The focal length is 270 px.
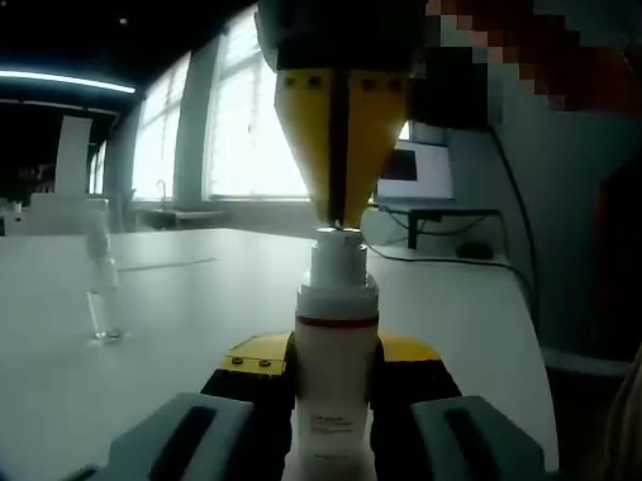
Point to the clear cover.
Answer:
(101,293)

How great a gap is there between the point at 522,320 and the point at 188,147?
279.9 centimetres

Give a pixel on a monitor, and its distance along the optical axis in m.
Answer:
(414, 172), 0.934 m

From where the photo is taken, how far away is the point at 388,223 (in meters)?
1.210

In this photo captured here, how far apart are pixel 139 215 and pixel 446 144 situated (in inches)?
102.55

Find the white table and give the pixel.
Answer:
(22, 343)

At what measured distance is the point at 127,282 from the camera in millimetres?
332

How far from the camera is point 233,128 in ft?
6.471

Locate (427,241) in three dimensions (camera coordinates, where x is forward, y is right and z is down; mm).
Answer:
(1012, 422, 7)

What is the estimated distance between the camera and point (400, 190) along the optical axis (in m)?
0.917

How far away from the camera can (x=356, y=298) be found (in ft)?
0.271

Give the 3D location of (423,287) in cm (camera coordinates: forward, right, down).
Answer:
(38.5, 15.5, 7.4)

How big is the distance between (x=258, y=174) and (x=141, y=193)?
2518 millimetres

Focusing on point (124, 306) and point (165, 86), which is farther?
point (165, 86)

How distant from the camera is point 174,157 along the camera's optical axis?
99.04 inches

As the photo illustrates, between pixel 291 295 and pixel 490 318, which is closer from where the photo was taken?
pixel 490 318

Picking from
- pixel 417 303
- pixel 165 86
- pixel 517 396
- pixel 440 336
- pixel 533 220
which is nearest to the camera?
pixel 517 396

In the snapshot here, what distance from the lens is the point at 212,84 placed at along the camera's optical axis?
6.937 feet

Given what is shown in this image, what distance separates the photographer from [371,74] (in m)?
0.081

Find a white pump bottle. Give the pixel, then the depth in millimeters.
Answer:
[336,305], 82 millimeters

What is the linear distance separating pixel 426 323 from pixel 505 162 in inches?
37.14
